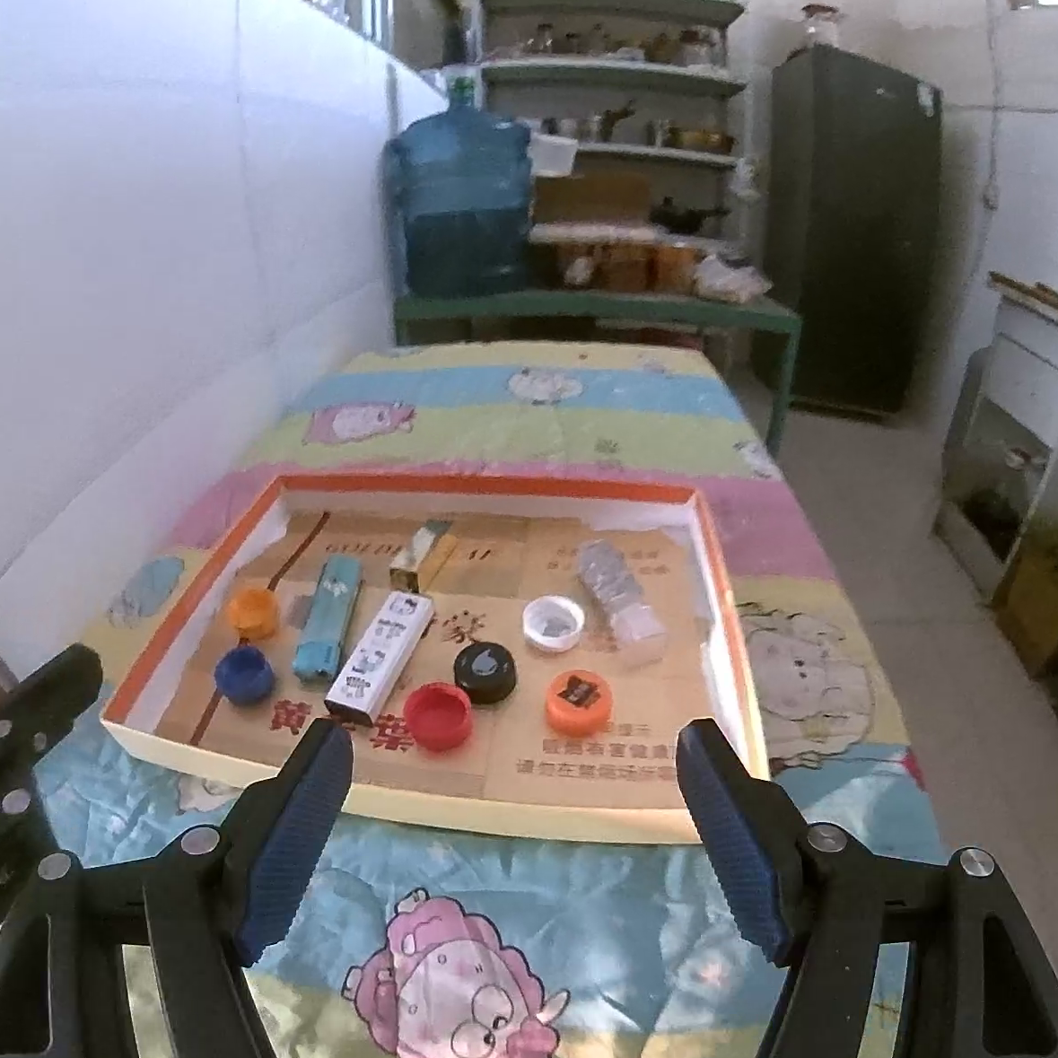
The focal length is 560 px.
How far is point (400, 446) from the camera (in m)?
0.470
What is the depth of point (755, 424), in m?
1.714
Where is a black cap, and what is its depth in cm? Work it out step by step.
Position in the image: (485, 672)
Edges: (464, 647), (506, 696)
Apparent size = sqrt((506 - 464)^2 + (696 - 647)^2) = 65 px
True size ≈ 3.1 cm
Depth = focal length * true size / apparent size = 560 * 3.1 / 65 = 26.7 cm
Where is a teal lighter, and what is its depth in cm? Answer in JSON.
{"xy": [321, 640], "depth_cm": 27.1}
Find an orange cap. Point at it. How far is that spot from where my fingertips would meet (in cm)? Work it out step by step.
Where the fingertips would meet: at (523, 733), depth ≈ 12.9 cm
Orange cap: at (581, 701), depth ≈ 24.0 cm
Forward = object depth - fingertip depth = 24.0 - 12.9 = 11.1 cm
Right of the fingertips ≈ 2.6 cm
Down from the fingertips ≈ 1.7 cm
Distance = sqrt(forward^2 + right^2 + down^2) = sqrt(11.1^2 + 2.6^2 + 1.7^2) = 11.5 cm
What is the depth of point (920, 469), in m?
1.545
